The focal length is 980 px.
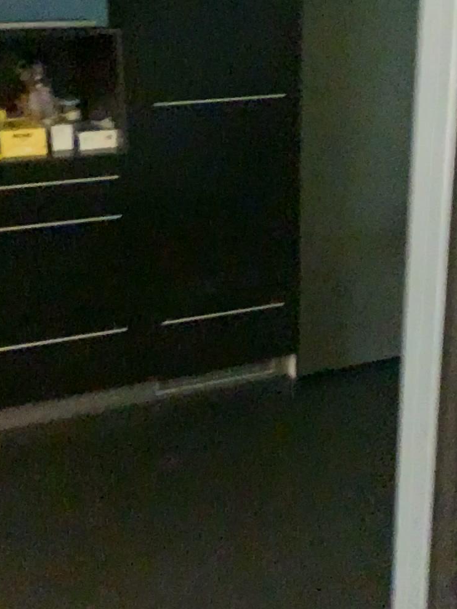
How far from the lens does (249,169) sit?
3.24 m

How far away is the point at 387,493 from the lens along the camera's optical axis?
111 inches

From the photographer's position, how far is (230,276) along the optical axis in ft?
11.0

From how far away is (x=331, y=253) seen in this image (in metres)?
3.46

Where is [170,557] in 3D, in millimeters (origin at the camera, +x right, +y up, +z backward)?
(-150, -657, -2584)

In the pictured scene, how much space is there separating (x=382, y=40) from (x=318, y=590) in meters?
1.82

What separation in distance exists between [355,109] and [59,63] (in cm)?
103

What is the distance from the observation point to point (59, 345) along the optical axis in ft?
10.5

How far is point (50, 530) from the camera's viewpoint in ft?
8.91

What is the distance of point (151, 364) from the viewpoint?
3343 mm

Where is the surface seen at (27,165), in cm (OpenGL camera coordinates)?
(-60, 42, -296)

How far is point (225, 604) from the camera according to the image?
2401 mm

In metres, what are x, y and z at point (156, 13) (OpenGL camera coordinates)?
(-0.22, 0.88, -2.95)

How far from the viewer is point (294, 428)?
10.7 ft
